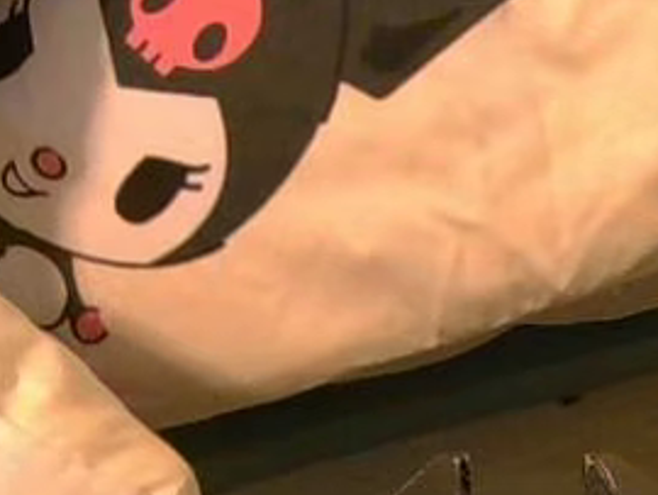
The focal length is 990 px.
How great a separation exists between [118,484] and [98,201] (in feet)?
0.446

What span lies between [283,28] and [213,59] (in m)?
0.023

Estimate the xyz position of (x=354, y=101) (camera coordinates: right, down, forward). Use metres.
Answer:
(0.009, -0.042, 0.298)

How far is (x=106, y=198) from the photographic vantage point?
0.306 metres

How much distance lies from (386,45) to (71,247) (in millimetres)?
110

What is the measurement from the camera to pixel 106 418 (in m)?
0.195

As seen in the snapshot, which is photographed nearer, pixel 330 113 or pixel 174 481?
pixel 174 481

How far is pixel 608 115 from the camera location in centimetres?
28.7

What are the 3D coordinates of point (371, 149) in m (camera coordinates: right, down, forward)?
(0.014, -0.028, 0.296)

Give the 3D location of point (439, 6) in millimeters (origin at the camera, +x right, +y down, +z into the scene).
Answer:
(34, -70, 298)

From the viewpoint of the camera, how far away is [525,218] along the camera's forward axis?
29.2 cm

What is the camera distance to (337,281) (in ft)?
0.969

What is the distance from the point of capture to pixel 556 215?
29.2cm

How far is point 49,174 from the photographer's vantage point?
0.310 meters

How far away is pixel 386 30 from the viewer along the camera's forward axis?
30.0cm

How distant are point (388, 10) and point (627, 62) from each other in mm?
71

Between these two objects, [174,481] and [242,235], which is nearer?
[174,481]

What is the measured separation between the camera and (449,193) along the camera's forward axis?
29.2 cm

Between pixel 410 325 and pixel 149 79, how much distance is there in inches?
4.20

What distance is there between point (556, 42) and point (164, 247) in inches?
5.09
